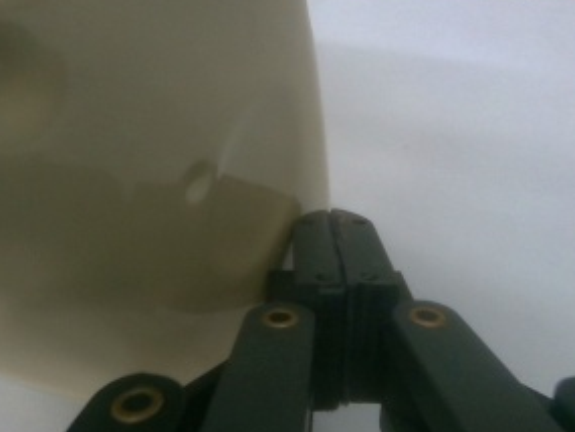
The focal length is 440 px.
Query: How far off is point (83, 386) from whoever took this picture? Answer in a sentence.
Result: Point (83, 386) is at a depth of 10.8 cm.
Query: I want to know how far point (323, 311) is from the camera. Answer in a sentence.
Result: Measured from the camera, point (323, 311) is 7.8 cm away.
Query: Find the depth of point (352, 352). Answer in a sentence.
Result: From where the picture was taken, point (352, 352) is about 8.0 cm away.
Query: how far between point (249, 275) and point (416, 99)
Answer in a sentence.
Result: The 3D distance between point (249, 275) and point (416, 99) comes to 10.1 cm.
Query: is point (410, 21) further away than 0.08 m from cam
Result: Yes.
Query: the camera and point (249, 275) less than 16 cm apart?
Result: Yes.
